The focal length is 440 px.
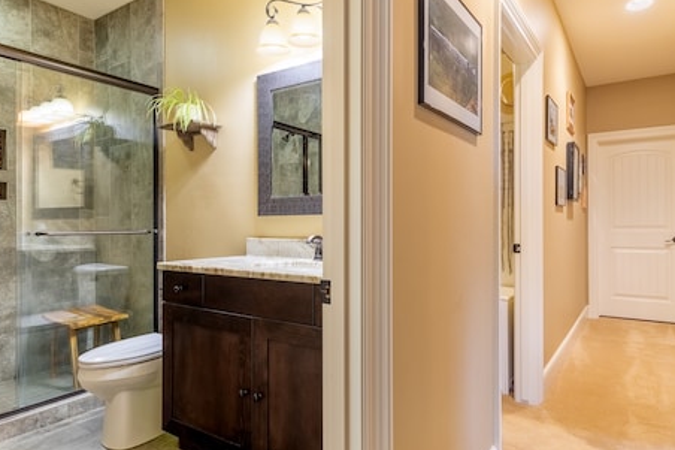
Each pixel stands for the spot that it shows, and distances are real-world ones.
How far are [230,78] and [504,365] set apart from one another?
2429mm

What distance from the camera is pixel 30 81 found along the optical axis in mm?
2825

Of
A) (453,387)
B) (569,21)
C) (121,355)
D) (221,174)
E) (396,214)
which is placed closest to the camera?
(396,214)

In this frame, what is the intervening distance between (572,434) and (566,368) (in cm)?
108

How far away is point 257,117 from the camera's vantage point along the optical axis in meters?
2.55

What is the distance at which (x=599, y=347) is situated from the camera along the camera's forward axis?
11.9 feet

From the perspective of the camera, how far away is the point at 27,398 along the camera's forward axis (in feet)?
8.19

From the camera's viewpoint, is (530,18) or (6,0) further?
(6,0)

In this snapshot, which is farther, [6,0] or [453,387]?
[6,0]

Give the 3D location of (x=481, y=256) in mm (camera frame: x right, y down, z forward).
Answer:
(571, 124, 1700)

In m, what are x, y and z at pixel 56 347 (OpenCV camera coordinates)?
(-1.76, 0.77, 2.85)

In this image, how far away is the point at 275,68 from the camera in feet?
8.12

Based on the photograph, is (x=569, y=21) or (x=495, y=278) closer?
(x=495, y=278)

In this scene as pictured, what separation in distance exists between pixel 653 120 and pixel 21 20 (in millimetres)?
5599

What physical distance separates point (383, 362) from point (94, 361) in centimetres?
156

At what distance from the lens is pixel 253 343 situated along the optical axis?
168 centimetres

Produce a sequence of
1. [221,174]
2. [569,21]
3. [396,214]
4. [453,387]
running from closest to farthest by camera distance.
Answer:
[396,214]
[453,387]
[221,174]
[569,21]

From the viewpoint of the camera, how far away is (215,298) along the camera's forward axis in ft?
5.97

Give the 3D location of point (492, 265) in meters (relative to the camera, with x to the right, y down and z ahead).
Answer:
(0.65, 0.17, 1.80)

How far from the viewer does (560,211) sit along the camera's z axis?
3.21 meters

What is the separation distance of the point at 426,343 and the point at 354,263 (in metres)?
0.43

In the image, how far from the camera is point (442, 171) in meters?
1.38

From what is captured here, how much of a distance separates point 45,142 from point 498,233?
290 centimetres
